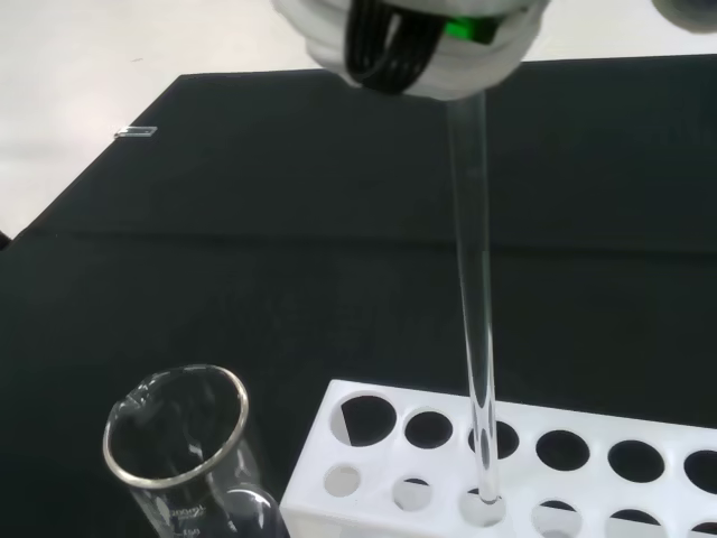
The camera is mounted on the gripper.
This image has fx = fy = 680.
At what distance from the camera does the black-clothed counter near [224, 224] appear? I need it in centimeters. 61.9 cm.
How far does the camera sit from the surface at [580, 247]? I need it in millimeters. 521 mm.
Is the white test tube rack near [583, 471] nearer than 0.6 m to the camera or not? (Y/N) Y.
